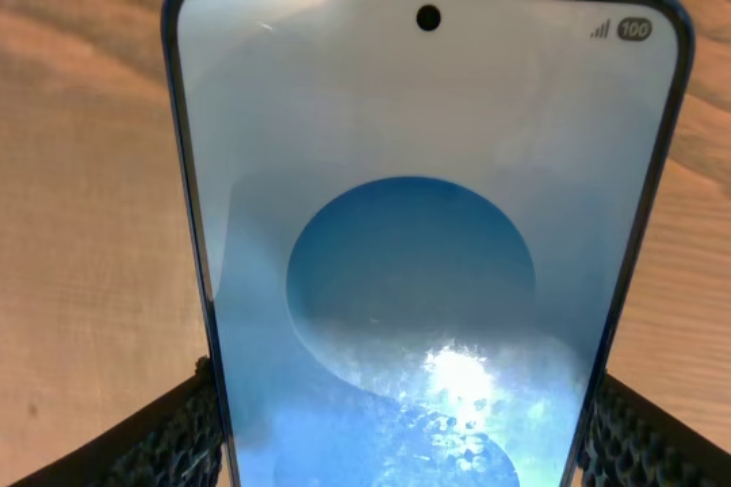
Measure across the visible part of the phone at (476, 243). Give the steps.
Real size: about 7.4 cm
Edge pixels: (194, 243), (639, 243)
Apparent size = 639 - 194 = 445 px
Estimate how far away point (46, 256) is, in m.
0.13
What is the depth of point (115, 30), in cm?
11.0
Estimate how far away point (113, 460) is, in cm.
6.3
